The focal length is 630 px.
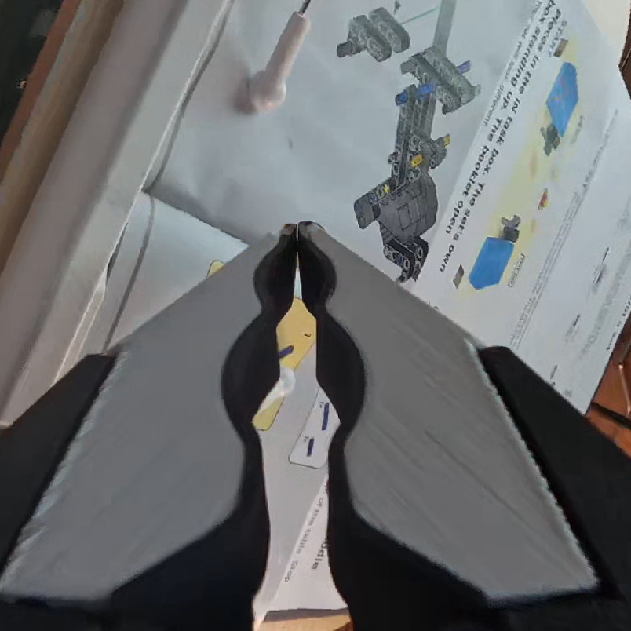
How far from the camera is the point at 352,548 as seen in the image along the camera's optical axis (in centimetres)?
7.4

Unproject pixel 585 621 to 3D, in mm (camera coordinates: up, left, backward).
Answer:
(-30, -26, -63)

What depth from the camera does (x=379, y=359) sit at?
9.5 cm

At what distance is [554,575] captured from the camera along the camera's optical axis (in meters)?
0.067

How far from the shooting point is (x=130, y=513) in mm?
72

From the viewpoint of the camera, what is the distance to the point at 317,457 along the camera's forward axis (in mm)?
231

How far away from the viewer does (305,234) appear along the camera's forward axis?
133mm

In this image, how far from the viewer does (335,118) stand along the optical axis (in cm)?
19.5

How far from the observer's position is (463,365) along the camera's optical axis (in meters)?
0.094

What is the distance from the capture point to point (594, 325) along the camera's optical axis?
0.430 metres
